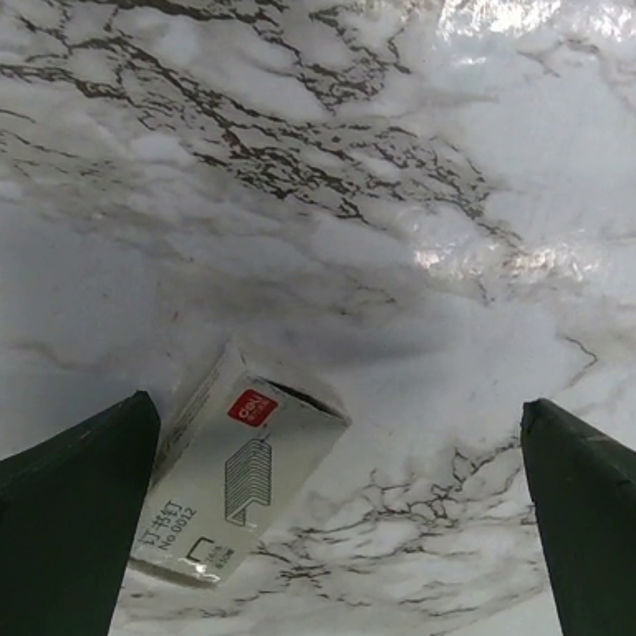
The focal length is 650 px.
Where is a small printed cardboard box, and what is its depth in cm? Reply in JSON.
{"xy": [262, 421], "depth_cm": 14.0}
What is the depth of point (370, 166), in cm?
14.2
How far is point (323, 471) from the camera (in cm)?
17.4
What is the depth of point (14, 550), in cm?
8.8
